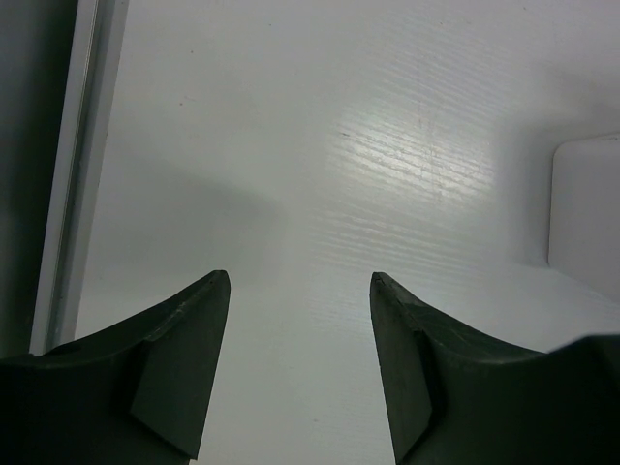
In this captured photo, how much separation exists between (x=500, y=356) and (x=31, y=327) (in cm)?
28.8

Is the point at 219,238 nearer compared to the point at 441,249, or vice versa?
the point at 219,238

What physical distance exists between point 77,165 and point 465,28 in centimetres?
23.7

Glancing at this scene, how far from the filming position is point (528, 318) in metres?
0.282

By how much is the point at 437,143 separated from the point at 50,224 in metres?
0.241

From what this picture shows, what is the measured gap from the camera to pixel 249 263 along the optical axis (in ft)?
0.779

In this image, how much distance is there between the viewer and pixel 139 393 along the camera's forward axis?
7.5 cm

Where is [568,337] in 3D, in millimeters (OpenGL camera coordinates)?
(200, -78, -294)

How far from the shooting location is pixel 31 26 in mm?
197

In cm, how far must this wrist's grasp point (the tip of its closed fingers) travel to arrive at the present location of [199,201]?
10.2

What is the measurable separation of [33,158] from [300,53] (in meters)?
0.165

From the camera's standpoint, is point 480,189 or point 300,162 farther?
point 480,189

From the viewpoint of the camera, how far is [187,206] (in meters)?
0.222

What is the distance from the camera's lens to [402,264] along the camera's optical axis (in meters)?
0.253

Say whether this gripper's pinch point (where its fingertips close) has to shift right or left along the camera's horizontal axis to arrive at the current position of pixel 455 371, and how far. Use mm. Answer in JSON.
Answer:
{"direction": "right", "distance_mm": 29}

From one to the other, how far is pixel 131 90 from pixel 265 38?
0.253 ft

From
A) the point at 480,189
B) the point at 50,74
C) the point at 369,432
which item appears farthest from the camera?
the point at 369,432

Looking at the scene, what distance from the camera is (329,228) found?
0.782 ft

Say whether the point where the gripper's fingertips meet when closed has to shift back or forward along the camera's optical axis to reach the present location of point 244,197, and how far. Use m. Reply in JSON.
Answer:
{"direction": "forward", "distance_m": 0.075}

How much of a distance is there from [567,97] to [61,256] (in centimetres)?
33.1

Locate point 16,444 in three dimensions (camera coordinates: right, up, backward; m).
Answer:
(-0.039, -0.027, -0.050)

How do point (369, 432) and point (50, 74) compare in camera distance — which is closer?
point (50, 74)

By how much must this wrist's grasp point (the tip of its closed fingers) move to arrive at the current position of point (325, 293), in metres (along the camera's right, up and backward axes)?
(0.015, -0.020, -0.101)

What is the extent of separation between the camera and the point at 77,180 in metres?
0.217

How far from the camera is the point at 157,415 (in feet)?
0.277

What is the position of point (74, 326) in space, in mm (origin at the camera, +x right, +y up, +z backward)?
(-148, -56, -233)

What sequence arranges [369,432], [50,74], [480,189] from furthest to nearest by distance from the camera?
[369,432] > [480,189] > [50,74]
